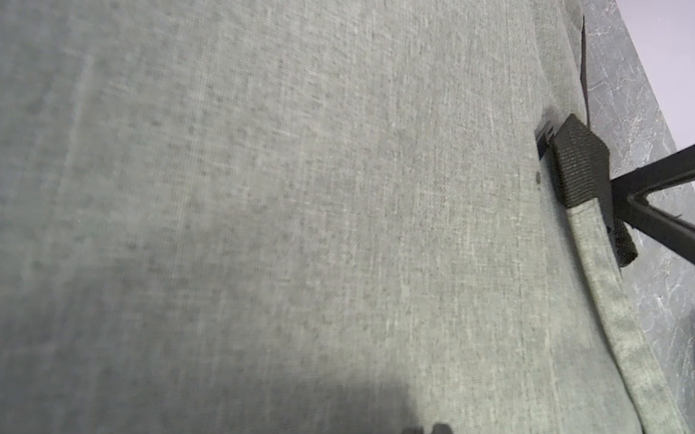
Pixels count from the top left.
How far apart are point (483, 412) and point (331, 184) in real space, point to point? 75 mm
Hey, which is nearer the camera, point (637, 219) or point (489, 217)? point (489, 217)
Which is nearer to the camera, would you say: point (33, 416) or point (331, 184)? point (33, 416)
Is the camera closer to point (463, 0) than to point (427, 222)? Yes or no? no
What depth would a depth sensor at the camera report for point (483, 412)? 107 mm
